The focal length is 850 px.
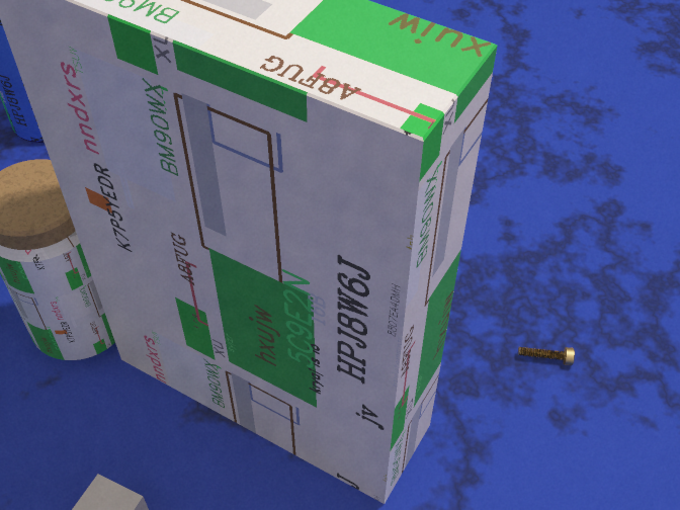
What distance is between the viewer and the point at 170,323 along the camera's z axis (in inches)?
18.24

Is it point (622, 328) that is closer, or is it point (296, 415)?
point (296, 415)

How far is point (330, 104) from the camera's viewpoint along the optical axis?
0.913ft

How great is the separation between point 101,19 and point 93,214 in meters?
0.13

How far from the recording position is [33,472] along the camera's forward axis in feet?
1.62

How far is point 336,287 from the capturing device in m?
0.35

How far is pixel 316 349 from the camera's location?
1.304 feet

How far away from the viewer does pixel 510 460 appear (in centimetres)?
49.8

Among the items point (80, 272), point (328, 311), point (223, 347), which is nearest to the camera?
point (328, 311)

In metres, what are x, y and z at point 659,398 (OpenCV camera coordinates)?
(0.198, 0.089, 0.526)

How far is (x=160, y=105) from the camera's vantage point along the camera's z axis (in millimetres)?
329

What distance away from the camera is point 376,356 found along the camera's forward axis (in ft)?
1.22

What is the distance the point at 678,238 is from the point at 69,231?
41.7cm

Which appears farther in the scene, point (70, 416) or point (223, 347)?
point (70, 416)

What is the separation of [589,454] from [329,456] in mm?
156

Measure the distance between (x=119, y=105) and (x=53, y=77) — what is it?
1.40 inches

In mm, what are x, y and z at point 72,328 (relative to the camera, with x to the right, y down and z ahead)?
(-160, 44, 510)
